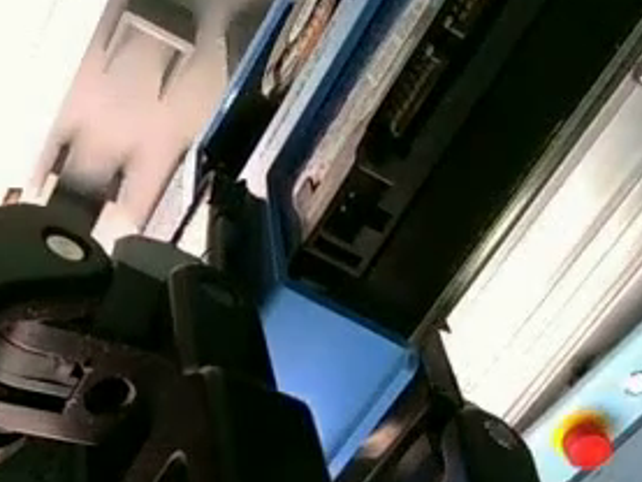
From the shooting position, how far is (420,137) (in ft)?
0.422

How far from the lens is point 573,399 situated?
585 millimetres

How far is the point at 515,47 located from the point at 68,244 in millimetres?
63

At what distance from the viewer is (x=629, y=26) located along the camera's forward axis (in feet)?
0.405

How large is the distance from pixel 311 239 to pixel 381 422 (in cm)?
2.9

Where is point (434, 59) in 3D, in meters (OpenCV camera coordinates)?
(0.015, -0.024, 0.127)

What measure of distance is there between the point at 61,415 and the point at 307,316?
0.039m

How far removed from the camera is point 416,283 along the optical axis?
0.436ft

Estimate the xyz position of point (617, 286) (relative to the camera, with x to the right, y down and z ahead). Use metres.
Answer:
(0.187, 0.030, 0.597)

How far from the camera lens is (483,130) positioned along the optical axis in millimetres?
128

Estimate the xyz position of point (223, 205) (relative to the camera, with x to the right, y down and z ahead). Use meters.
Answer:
(-0.017, -0.006, 0.156)

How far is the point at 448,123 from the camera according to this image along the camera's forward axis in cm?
12.8

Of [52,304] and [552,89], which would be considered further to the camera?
[552,89]

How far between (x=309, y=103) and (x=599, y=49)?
0.152 feet

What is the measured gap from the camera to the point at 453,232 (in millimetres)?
131

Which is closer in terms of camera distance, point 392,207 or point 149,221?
point 392,207

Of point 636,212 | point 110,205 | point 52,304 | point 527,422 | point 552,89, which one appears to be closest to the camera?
point 52,304

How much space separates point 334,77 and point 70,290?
64mm

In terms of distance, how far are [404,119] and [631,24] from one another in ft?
0.100

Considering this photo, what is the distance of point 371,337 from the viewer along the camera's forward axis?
0.424ft

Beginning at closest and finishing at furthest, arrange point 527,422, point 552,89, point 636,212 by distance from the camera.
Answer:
point 552,89 → point 636,212 → point 527,422

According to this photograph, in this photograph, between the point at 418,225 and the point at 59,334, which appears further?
the point at 418,225

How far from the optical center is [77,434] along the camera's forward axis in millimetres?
106
